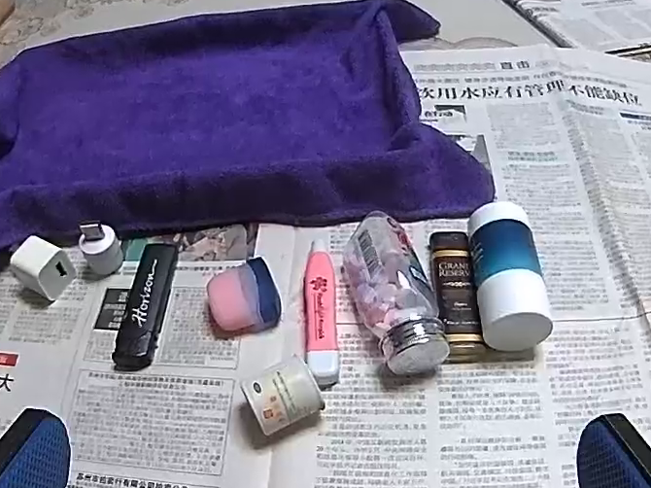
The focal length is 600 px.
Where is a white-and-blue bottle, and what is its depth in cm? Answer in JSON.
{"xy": [507, 274], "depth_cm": 28.6}
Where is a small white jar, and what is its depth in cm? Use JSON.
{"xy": [281, 396], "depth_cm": 26.1}
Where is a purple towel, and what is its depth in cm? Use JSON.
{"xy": [196, 136], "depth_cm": 42.2}
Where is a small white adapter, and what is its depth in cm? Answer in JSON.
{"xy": [101, 250], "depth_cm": 33.4}
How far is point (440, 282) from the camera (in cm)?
31.7
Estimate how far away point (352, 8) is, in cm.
47.6
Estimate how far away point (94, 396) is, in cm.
29.4
